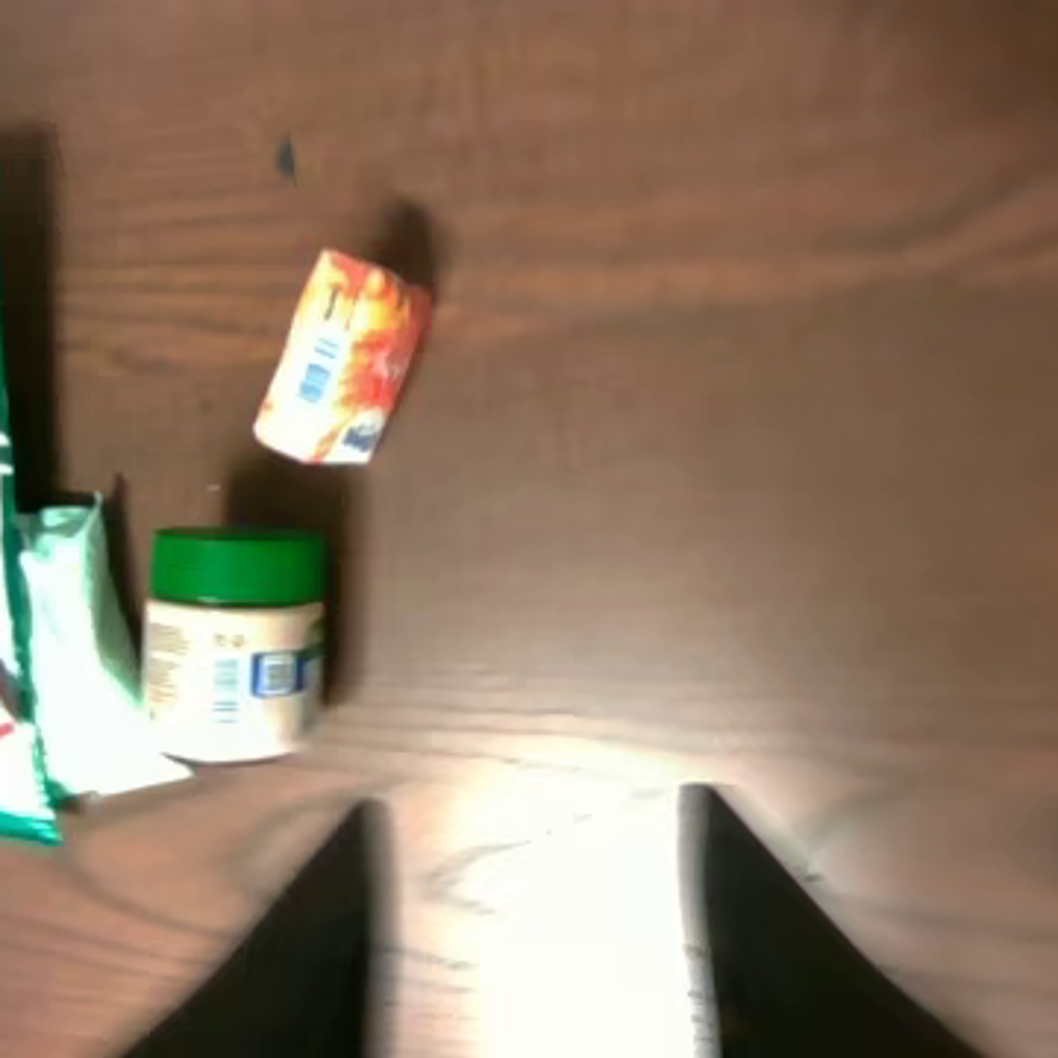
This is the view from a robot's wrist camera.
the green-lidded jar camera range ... 13.5in.
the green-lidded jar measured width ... 2.5in.
